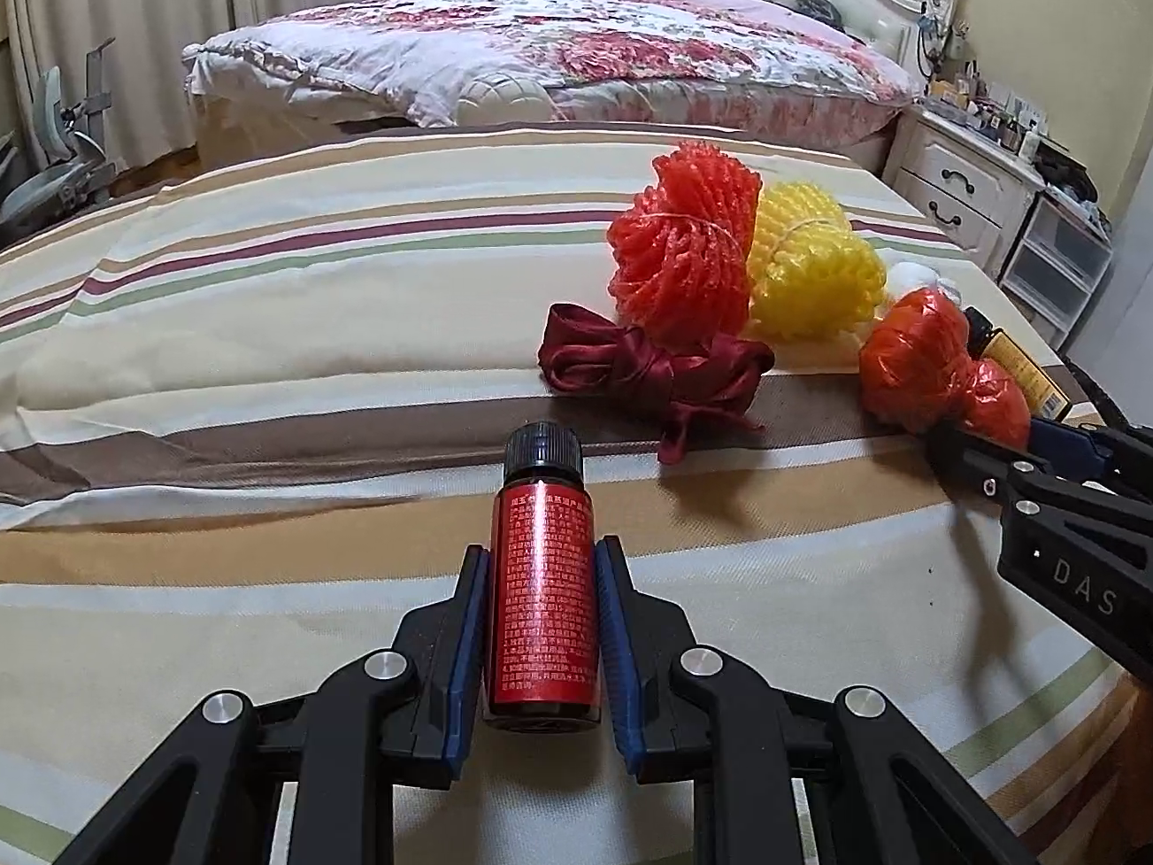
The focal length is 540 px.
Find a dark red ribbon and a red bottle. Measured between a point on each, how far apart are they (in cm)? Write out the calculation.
Dark red ribbon: at (585, 357), depth ≈ 15.8 cm
Red bottle: at (541, 665), depth ≈ 9.4 cm
Offset in the image plane ≈ 6.6 cm
Depth offset = 15.8 − 9.4 = 6.4 cm
Straight-line distance = √(offset in the image plane² + depth offset²) = √(6.6² + 6.4²) = 9.2 cm
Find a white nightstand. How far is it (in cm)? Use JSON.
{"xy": [958, 177], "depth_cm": 121.5}
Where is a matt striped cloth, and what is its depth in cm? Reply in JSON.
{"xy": [202, 433], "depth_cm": 15.5}
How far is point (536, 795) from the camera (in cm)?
9.7
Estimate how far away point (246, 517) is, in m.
0.136
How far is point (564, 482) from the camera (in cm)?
12.1
